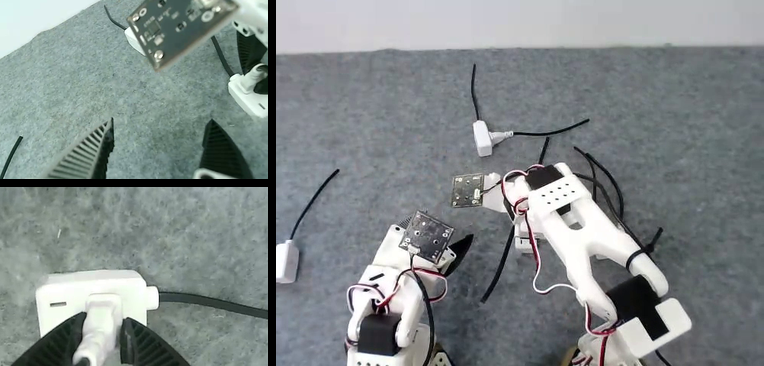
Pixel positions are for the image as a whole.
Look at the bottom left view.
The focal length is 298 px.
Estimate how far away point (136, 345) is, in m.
0.109
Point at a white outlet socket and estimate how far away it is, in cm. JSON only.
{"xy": [89, 294], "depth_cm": 12.7}
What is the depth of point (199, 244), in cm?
14.4
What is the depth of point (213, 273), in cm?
15.1
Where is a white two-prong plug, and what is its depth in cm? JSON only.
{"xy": [100, 331], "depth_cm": 10.8}
